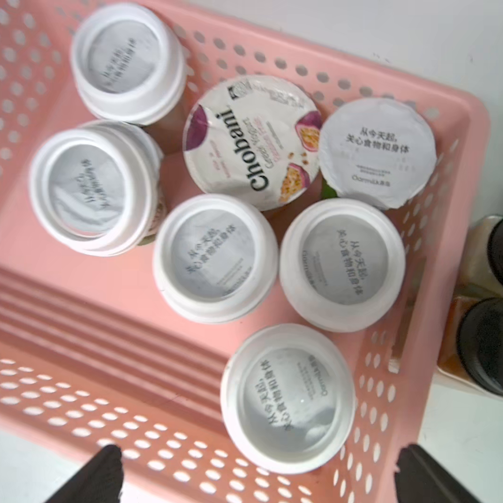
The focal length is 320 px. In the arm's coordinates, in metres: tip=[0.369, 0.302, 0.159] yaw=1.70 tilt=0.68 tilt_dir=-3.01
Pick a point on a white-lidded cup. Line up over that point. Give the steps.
White-lidded cup: at (287, 398)
Spot straight below the gripper: (259, 418)
Gap right in the image ≈ 0.014 m
Gap up in the image ≈ 0.008 m
Image right, in the arm's axes = (cos(yaw), sin(yaw)) = (cos(1.70), sin(1.70)) = (-0.129, 0.992)
Image up, in the arm's axes = (-sin(yaw), cos(yaw)) = (-0.992, -0.129)
Move = gap right * image right + gap up * image up = 0.014 * (-0.129, 0.992) + 0.008 * (-0.992, -0.129) = (-0.010, 0.013) m
Goal = tip + move = (0.369, 0.302) + (-0.010, 0.013) = (0.359, 0.315) m
Length of the move = sqrt((-0.010)^2 + 0.013^2) = 0.016 m
Lined up already (within 0.02 m)? 0.016 < 0.02, so yes
